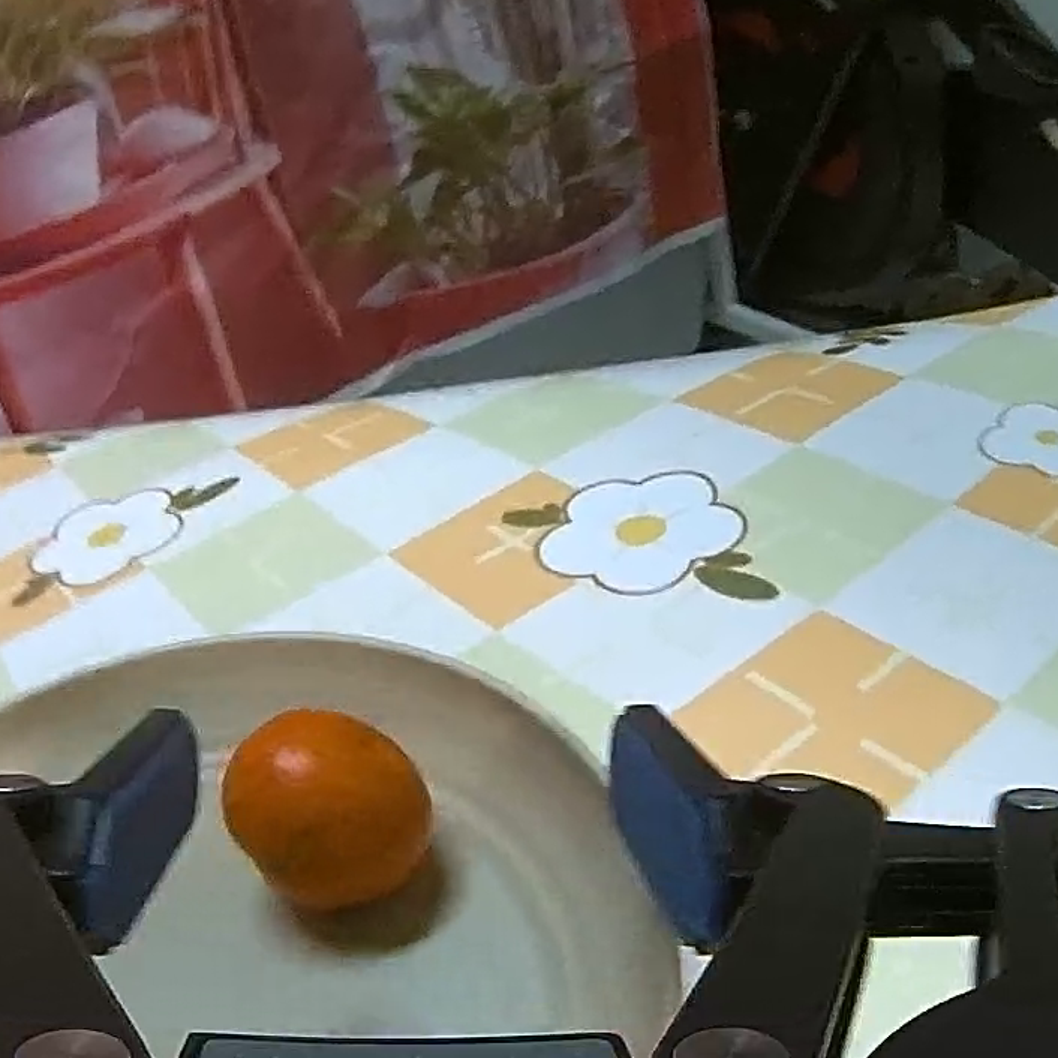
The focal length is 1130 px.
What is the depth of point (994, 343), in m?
0.338
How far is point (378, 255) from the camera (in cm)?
104.5
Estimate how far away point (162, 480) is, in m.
0.399
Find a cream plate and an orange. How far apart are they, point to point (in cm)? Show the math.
Cream plate: at (526, 925), depth ~ 18.8 cm
Orange: at (325, 803), depth ~ 19.3 cm
Offset across the image ~ 4.2 cm
Depth offset = 19.3 - 18.8 = 0.5 cm
Total distance = sqrt(offset across the image**2 + depth offset**2) = sqrt(4.2**2 + 0.5**2) = 4.2 cm
